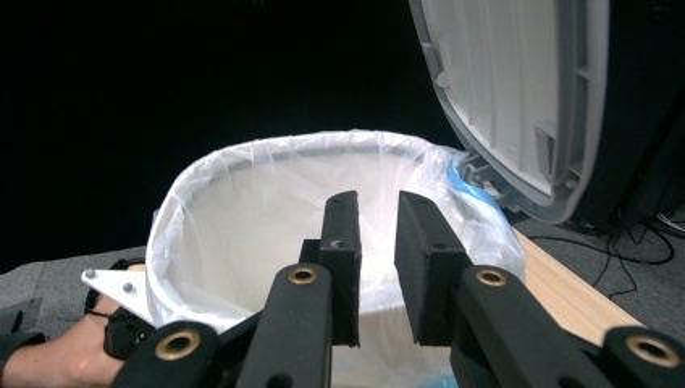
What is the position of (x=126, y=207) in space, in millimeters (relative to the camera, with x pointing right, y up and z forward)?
(-674, -44, 1094)

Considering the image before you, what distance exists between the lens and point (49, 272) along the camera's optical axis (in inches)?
53.22

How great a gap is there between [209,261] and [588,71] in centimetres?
24.6

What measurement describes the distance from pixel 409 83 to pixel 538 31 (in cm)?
103.9

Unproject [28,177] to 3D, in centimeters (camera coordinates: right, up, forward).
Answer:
(-86.5, 4.6, 96.1)

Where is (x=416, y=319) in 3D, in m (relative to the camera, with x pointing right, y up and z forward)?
(0.017, -0.029, 0.080)

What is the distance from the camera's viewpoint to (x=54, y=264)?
4.544ft

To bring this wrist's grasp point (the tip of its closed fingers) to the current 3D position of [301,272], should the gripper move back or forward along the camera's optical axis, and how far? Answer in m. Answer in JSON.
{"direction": "back", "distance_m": 0.041}

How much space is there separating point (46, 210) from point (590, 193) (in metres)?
1.888

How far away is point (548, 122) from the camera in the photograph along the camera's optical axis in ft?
0.436

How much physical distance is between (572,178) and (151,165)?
3.670 feet

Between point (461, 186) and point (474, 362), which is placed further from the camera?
point (461, 186)

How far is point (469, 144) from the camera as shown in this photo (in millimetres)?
244

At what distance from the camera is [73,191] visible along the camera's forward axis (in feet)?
3.340

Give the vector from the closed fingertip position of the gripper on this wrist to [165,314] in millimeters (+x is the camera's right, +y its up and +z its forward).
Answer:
(-87, -47, 42)

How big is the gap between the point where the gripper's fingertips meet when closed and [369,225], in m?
0.204

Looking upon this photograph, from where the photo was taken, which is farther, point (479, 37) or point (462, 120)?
point (462, 120)

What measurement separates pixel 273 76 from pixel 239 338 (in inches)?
39.77

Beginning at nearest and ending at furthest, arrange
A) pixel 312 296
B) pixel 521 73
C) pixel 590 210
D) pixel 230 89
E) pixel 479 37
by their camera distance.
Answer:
pixel 312 296 → pixel 521 73 → pixel 479 37 → pixel 230 89 → pixel 590 210

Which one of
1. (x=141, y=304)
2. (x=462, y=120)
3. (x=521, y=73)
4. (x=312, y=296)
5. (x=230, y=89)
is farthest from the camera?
(x=230, y=89)

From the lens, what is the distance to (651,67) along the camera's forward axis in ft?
3.522

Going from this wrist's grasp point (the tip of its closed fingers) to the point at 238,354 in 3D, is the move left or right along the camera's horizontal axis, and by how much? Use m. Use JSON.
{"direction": "left", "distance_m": 0.027}

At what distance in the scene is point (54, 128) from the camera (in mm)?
910

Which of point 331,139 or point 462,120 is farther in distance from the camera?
point 331,139

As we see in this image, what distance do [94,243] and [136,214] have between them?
7.08 inches

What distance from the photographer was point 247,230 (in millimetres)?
306

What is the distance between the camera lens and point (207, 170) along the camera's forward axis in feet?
0.862
